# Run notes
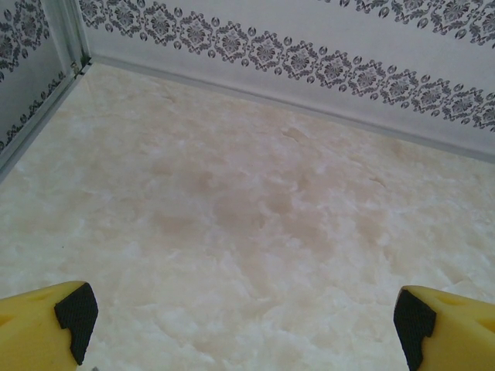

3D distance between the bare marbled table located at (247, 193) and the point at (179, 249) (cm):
12.4
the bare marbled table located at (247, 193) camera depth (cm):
42.8
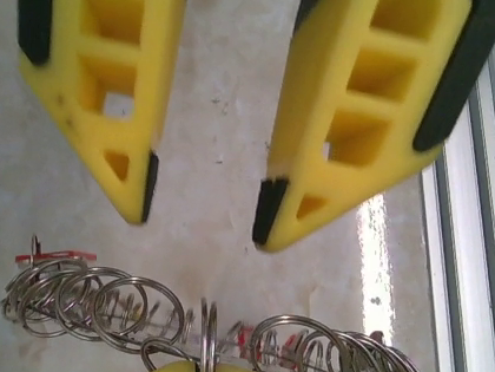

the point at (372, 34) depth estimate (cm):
8.1
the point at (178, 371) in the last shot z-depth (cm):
8.4
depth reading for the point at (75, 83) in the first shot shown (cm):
49.8
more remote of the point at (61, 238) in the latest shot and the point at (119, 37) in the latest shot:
point at (61, 238) in the latest shot
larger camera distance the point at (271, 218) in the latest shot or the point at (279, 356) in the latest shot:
point at (279, 356) in the latest shot
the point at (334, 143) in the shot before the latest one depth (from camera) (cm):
51.8
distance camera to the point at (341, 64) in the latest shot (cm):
8.2
